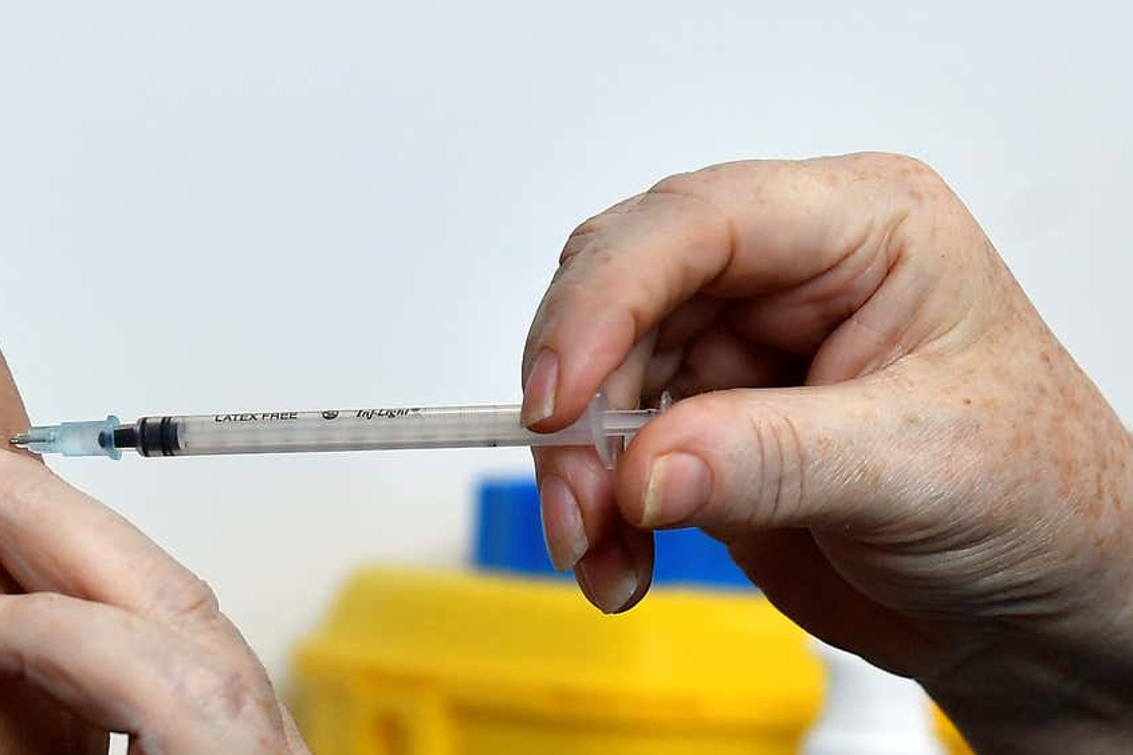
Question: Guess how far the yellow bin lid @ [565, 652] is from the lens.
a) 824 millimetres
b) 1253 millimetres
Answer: a

